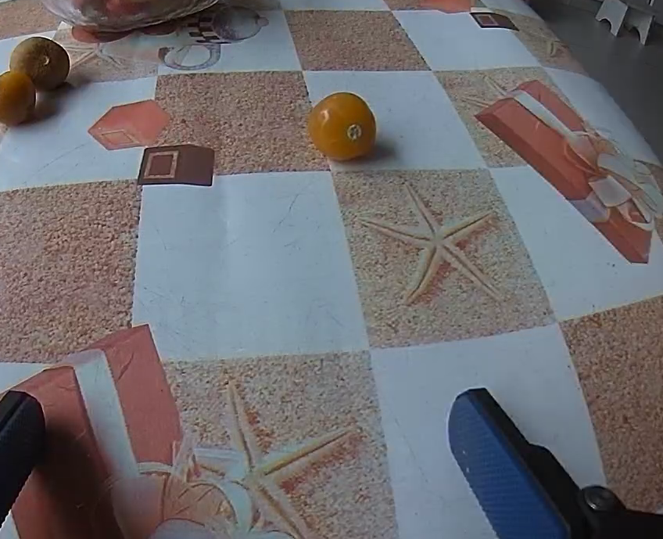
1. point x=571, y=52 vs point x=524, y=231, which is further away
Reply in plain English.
Point x=571, y=52 is further away.
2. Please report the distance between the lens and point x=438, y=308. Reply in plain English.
Estimated at 13.8 cm.
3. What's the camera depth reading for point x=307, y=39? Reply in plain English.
Depth: 21.8 cm.
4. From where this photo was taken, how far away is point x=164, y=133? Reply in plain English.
That's 16.5 cm.
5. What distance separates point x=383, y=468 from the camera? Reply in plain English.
The camera is 11.0 cm from point x=383, y=468.
